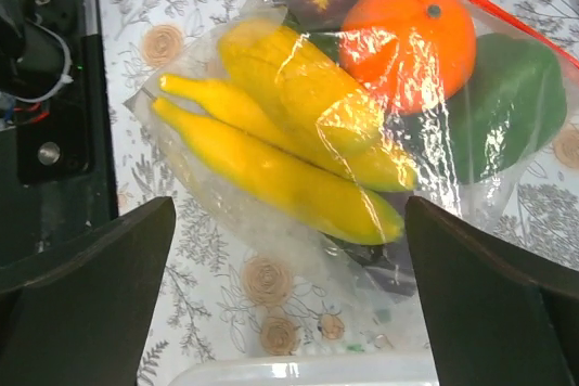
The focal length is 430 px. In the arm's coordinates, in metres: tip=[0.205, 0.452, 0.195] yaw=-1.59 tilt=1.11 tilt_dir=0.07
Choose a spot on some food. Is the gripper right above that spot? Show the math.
Food: at (331, 204)
Where the gripper would land: (320, 223)
Gap right in the image ~ 0.007 m
Gap up in the image ~ 0.010 m
Image right, in the arm's axes = (cos(yaw), sin(yaw)) = (cos(-1.59), sin(-1.59)) = (-0.019, -1.000)
Image up, in the arm's axes = (-sin(yaw), cos(yaw)) = (1.000, -0.019)
Move = gap right * image right + gap up * image up = 0.007 * (-0.019, -1.000) + 0.010 * (1.000, -0.019) = (0.010, -0.007) m
New position = tip + move = (0.205, 0.452) + (0.010, -0.007) = (0.215, 0.445) m
Distance to move = sqrt(0.010**2 + (-0.007)**2) = 0.012 m
Lined up (within 0.02 m)? 0.012 < 0.02, so yes
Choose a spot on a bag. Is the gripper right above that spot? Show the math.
Bag: at (364, 85)
Where the gripper would land: (320, 223)
Gap right in the image ~ 0.028 m
Gap up in the image ~ 0.069 m
Image right, in the arm's axes = (cos(yaw), sin(yaw)) = (cos(-1.59), sin(-1.59)) = (-0.019, -1.000)
Image up, in the arm's axes = (-sin(yaw), cos(yaw)) = (1.000, -0.019)
Move = gap right * image right + gap up * image up = 0.028 * (-0.019, -1.000) + 0.069 * (1.000, -0.019) = (0.068, -0.029) m
New position = tip + move = (0.205, 0.452) + (0.068, -0.029) = (0.273, 0.423) m
Distance to move = sqrt(0.068**2 + (-0.029)**2) = 0.074 m
Lined up (within 0.02 m)? 0.074 >= 0.02, so no
